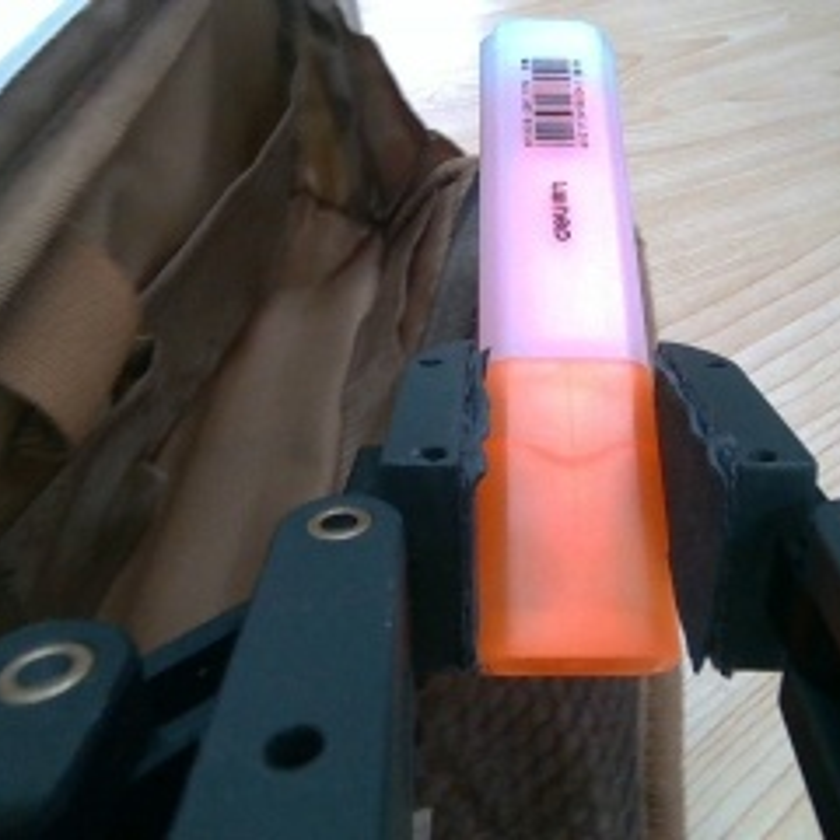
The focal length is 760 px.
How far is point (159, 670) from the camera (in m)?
0.066
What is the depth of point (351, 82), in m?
0.213
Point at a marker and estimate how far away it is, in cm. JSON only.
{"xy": [575, 614], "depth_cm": 8.0}
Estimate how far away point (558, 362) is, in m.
0.095
